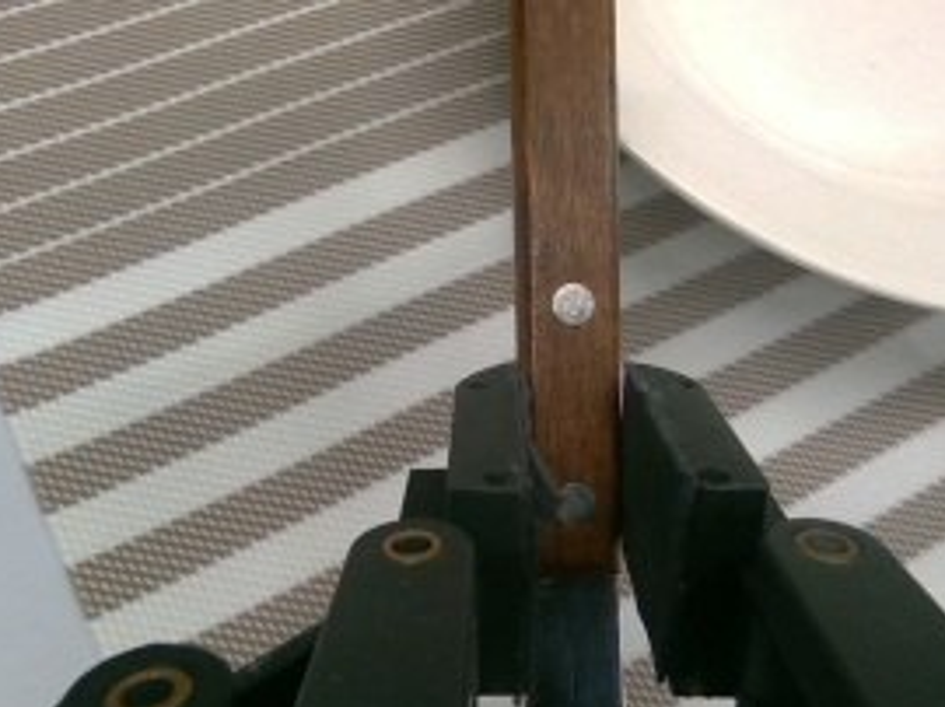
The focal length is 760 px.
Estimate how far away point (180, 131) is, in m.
0.179
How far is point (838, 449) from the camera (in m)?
0.172
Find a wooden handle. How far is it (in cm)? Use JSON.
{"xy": [586, 365], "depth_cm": 10.1}
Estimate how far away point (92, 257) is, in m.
0.167
